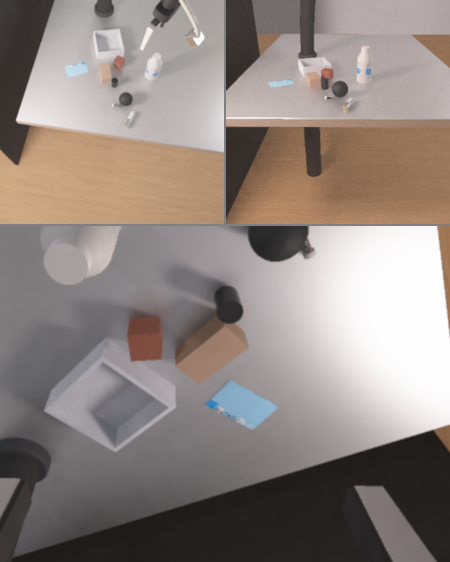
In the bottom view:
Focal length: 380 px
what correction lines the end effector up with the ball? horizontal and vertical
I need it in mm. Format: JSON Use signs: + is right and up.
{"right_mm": 77, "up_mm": 41}
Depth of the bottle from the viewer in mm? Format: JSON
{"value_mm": 267}
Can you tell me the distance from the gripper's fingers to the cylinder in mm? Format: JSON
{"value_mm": 281}
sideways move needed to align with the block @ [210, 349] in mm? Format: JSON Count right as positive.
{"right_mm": 29}
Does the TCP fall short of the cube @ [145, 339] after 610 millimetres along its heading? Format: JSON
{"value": false}
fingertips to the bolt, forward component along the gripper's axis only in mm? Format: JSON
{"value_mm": 297}
